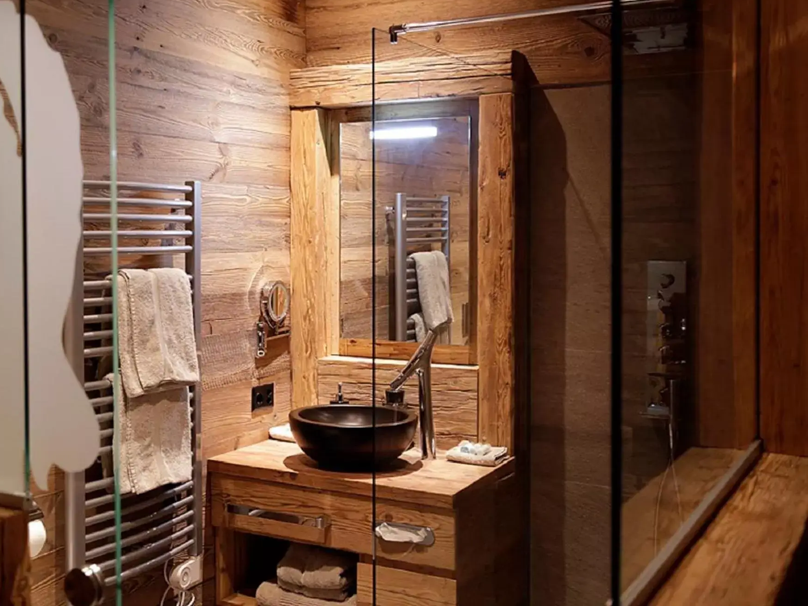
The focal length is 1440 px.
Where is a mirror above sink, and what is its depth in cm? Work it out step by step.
Location: (406, 227)
Edge pixels: (404, 356), (409, 103)
Size in pixels = √((409 − 404)² + (356 − 103)²) = 253 px
Physical size ≈ 77.0 cm
Distance from the camera = focal length × physical size / size in pixels = 1440 × 77.0 / 253 = 438.3 cm
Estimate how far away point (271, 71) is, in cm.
474.9
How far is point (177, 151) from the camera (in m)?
4.275
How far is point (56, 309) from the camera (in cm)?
245.3
